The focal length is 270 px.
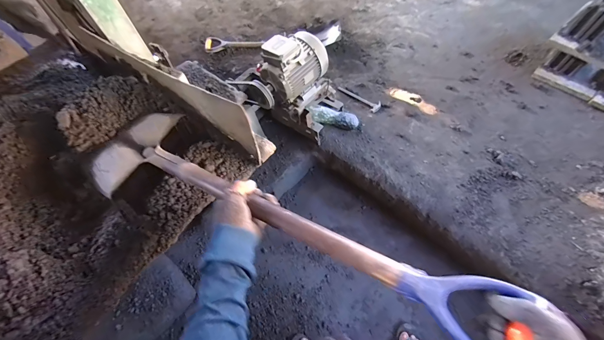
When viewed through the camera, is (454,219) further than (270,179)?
No

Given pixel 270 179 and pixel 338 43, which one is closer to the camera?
pixel 270 179

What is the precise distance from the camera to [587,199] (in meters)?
1.141

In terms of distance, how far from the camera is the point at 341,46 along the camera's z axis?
174.1 cm

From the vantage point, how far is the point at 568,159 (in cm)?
126.3

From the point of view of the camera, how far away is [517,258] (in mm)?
1038

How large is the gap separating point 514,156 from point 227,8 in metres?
2.063

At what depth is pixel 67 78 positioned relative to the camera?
2.664 ft

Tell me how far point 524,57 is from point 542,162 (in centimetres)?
69.3

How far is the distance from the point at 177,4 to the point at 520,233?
256.4 centimetres

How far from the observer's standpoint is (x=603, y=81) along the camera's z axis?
132.5 cm

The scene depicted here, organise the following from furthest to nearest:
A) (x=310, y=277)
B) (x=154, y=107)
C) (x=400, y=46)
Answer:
(x=400, y=46) > (x=310, y=277) > (x=154, y=107)

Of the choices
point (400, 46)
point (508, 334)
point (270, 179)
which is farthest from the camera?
point (400, 46)

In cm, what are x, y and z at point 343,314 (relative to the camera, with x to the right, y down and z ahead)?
(18.1, 63.5, 118.2)

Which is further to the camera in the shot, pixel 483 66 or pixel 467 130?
pixel 483 66

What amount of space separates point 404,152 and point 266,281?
0.909 metres

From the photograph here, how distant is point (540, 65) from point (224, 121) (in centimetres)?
177.5

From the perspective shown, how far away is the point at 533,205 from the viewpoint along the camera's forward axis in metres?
1.154

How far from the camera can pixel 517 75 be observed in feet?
4.908

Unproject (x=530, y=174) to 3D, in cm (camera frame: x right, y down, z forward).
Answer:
(105.8, 2.0, 124.6)

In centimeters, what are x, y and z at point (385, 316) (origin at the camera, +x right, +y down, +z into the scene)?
(35.5, 62.0, 114.1)

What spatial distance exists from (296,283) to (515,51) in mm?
1815

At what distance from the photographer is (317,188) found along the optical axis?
147.2cm
